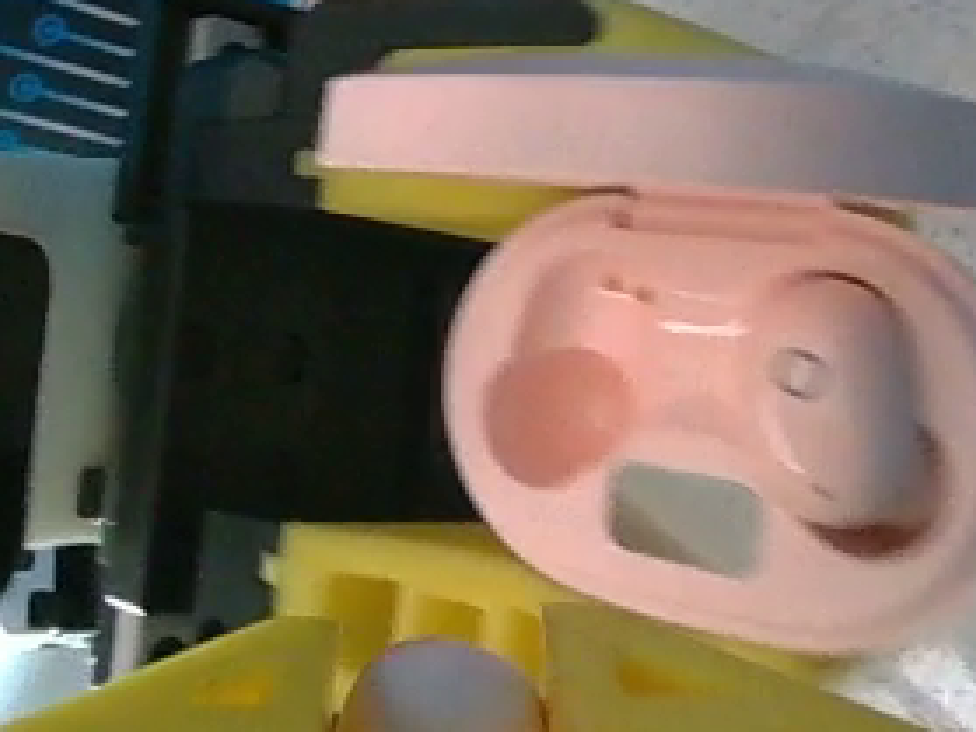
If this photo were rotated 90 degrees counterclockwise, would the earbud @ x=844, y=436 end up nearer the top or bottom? Top.
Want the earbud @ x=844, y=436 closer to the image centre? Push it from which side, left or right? Right.
